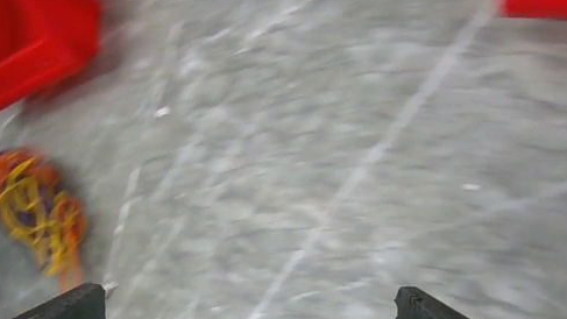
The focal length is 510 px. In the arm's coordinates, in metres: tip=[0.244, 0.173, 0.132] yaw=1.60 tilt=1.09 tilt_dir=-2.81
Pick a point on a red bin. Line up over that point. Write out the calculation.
Red bin: pixel (2, 9)
Spot straight below the gripper: (379, 298)
Gap right in the image ~ -0.309 m
Gap up in the image ~ 0.244 m
Image right, in the arm's axes = (cos(yaw), sin(yaw)) = (cos(1.60), sin(1.60)) = (-0.029, 1.000)
Image up, in the arm's axes = (-sin(yaw), cos(yaw)) = (-1.000, -0.029)
Move = gap right * image right + gap up * image up = -0.309 * (-0.029, 1.000) + 0.244 * (-1.000, -0.029) = (-0.235, -0.316) m
New position = tip + move = (0.244, 0.173) + (-0.235, -0.316) = (0.009, -0.143) m
Length of the move = sqrt((-0.235)**2 + (-0.316)**2) = 0.394 m
Lined up before moving (within 0.02 m)? 0.394 >= 0.02, so no
